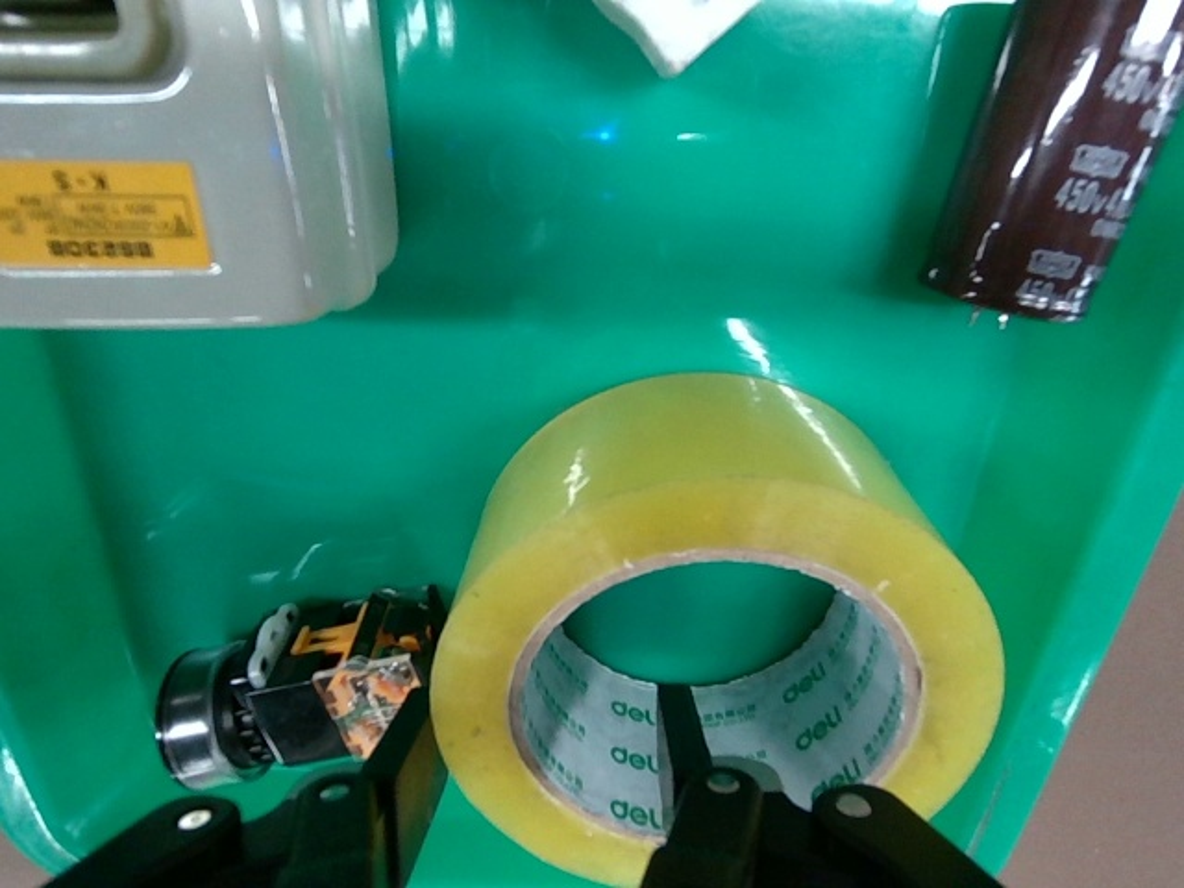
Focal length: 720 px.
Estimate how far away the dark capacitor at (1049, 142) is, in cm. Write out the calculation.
True size ~ 2.7 cm
Opposite edges: (980, 116), (1145, 178)
Size in pixels = sqrt((1145 - 980)**2 + (178 - 116)**2) = 176 px
Distance from the camera = focal length * true size / size in pixels = 720 * 2.7 / 176 = 11.0 cm
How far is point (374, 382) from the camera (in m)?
0.16
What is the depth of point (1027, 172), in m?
0.12
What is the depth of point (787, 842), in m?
0.11
